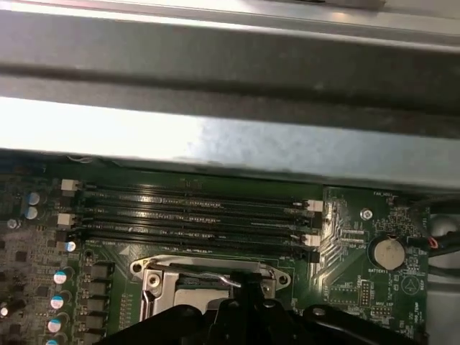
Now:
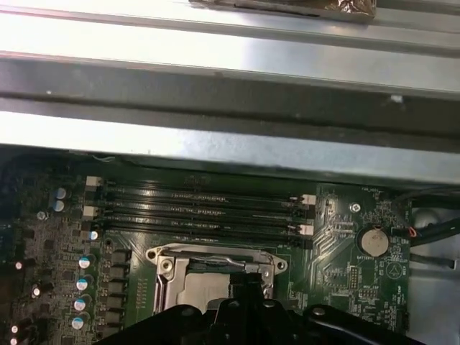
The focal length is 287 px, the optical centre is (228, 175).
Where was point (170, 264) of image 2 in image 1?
[158, 278]
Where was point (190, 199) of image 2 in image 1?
[181, 205]
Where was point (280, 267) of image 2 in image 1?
[282, 282]
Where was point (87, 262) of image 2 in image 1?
[63, 277]
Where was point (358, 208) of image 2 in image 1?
[370, 215]
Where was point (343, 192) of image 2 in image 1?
[353, 197]
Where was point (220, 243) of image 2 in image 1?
[214, 254]
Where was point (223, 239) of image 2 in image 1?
[217, 250]
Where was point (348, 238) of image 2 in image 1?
[359, 249]
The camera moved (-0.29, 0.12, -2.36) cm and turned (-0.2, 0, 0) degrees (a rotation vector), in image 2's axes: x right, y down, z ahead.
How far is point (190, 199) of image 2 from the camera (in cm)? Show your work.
Match in image 1: (181, 205)
Lens distortion: small
Without the rotation = (181, 205) rotated by (0.2, 0, 0) degrees = (181, 204)
Parallax in x = 181 - 190 = -9 px, too small to triangulate
Depth ≈ 20.8 cm
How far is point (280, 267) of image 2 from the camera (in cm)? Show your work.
Match in image 1: (282, 282)
Lens distortion: small
Without the rotation = (282, 282) rotated by (0.2, 0, 0) degrees = (282, 281)
Parallax in y = 281 - 267 = 14 px
Pixels from centre = 281 - 175 = 106 px
Depth = (focal length · move down - pixels from centre · move ahead) / parallax = (287 · 0.12 - 106 · (-2.36)) / 14 = (34.44 - (-250.16)) / 14 = 284.6 / 14 = 20.3 cm
